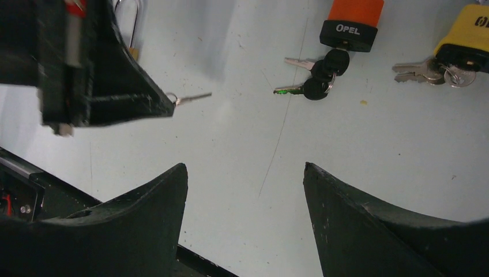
Query: If paint floods the photo upward from the bottom, does the orange padlock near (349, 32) stay clear of it longer than the small key near (311, 89)?
Result: yes
Query: If you spun the picture half a turn, which of the small key near (311, 89) or the orange padlock would sit lower in the frame?
Result: the orange padlock
